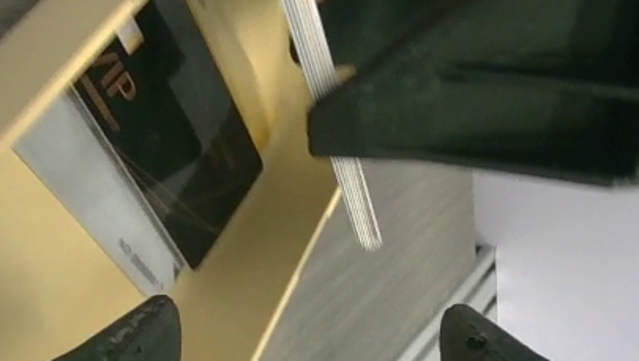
Euclidean distance the surface at [433, 90] to the surface at [562, 46] - 1.2 inches
est. distance the surface at [281, 133] to the surface at [475, 160] - 4.3 inches
viewer distance to the surface at [475, 160] - 6.7 inches
the surface at [281, 133] range from camera - 10.4 inches
the surface at [433, 90] vs the surface at [374, 358] nearer - The surface at [433, 90]
camera depth of the surface at [437, 152] - 6.8 inches
distance from camera to the surface at [562, 46] - 6.3 inches
